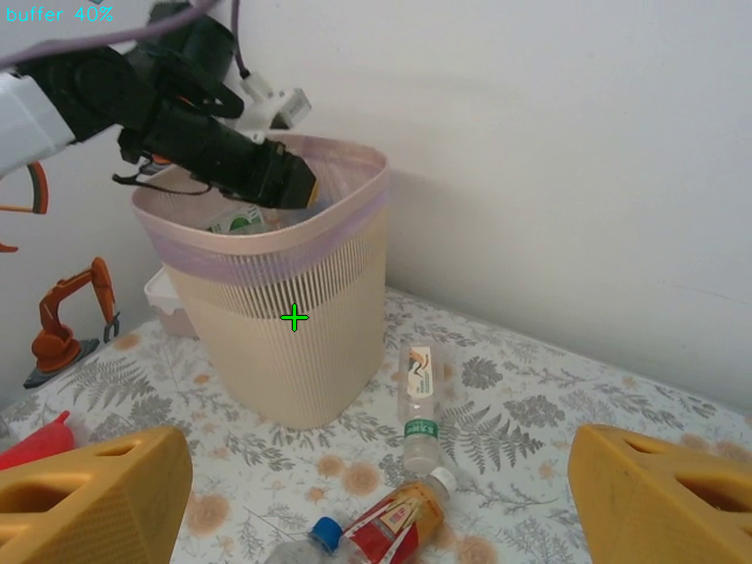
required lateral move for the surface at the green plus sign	Left.
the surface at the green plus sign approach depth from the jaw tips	0.340 metres.
